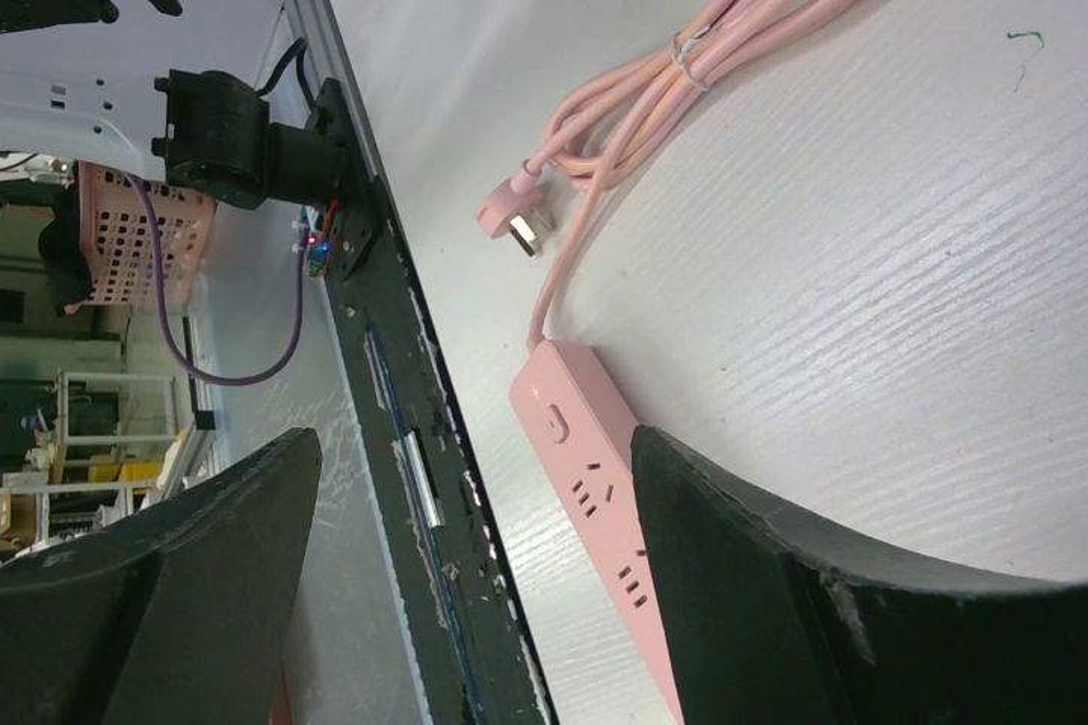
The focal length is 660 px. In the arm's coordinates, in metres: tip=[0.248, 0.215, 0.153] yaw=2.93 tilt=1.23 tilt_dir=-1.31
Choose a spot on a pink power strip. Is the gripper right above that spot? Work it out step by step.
Pink power strip: at (578, 419)
Spot straight below the gripper: (796, 435)
Offset right in the image ≈ -0.084 m
Offset up in the image ≈ 0.007 m
Image right, in the arm's axes = (cos(yaw), sin(yaw)) = (cos(2.93), sin(2.93)) = (-0.978, 0.210)
Image up, in the arm's axes = (-sin(yaw), cos(yaw)) = (-0.210, -0.978)
Move = offset right * image right + offset up * image up = -0.084 * (-0.978, 0.210) + 0.007 * (-0.210, -0.978) = (0.081, -0.024) m
New position = tip + move = (0.248, 0.215) + (0.081, -0.024) = (0.329, 0.191) m
Distance to move = sqrt(0.081^2 + (-0.024)^2) = 0.084 m
Lined up (within 0.02 m)? 0.084 >= 0.02, so no
